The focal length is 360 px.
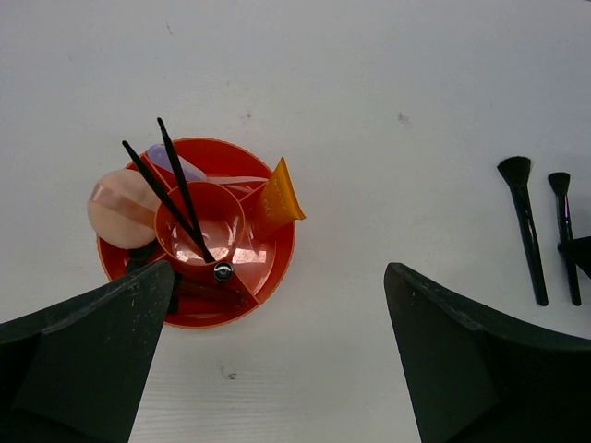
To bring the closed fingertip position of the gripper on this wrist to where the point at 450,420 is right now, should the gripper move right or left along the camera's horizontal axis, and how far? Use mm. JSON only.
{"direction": "right", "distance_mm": 45}

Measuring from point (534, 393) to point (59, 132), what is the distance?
41.7cm

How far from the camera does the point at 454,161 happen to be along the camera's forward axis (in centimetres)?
45.0

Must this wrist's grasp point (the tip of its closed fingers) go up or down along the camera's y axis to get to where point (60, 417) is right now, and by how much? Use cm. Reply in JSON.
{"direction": "down", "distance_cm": 2.5}

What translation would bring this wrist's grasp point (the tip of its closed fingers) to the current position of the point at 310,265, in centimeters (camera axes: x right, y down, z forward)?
(2.5, 2.3, 23.4)

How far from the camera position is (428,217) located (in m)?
0.426

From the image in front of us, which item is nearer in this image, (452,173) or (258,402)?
(258,402)

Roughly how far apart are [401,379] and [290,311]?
0.460 feet

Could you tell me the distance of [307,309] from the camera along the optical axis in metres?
0.373

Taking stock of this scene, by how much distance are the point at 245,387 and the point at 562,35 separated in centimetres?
66.1

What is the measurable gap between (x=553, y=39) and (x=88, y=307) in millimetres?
691

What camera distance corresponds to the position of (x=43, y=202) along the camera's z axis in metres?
0.338

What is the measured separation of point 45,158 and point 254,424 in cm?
32.5

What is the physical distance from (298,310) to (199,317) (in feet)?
0.421

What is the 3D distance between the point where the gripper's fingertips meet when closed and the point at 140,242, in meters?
0.159

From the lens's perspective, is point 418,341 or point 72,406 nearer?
point 72,406

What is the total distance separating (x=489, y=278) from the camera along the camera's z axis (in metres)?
0.429

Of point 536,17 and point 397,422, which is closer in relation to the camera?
point 397,422

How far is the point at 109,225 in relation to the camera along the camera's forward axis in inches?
9.92

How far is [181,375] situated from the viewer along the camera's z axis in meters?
0.336

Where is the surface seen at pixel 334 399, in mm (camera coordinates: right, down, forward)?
(43, 173, 362)

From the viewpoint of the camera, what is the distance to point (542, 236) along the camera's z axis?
0.458 m

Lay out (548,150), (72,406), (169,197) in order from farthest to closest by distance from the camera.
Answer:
(548,150) → (169,197) → (72,406)

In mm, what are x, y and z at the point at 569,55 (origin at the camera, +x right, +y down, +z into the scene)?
(413, -255, 532)

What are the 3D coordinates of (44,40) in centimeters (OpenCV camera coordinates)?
(-25.4, -19.3, 36.7)

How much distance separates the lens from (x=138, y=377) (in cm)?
11.9

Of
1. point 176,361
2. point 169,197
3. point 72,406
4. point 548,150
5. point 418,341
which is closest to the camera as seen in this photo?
point 72,406
